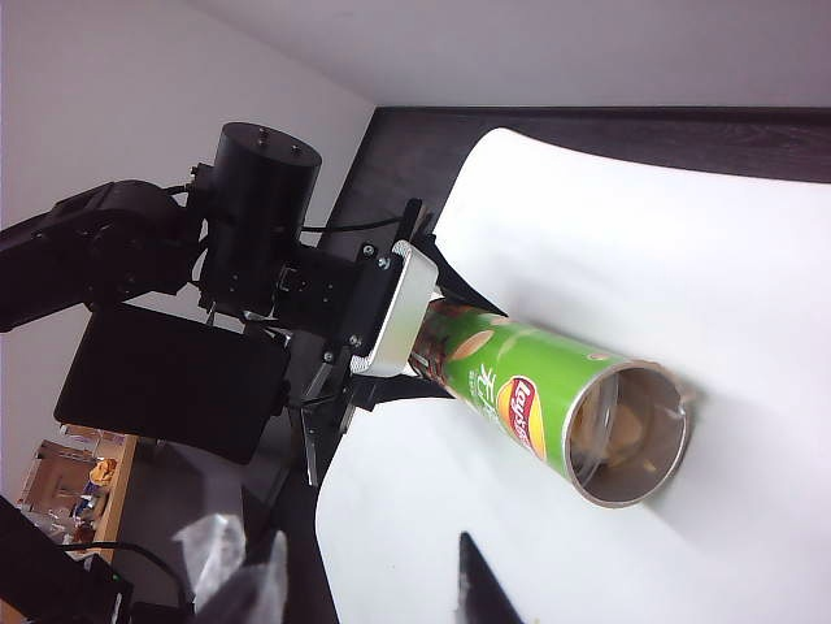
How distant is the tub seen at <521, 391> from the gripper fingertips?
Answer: Looks like 0.209m.
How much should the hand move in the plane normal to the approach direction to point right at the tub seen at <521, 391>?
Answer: Go 0.055m to the right and 0.108m down.
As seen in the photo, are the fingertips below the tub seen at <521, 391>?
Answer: Yes.
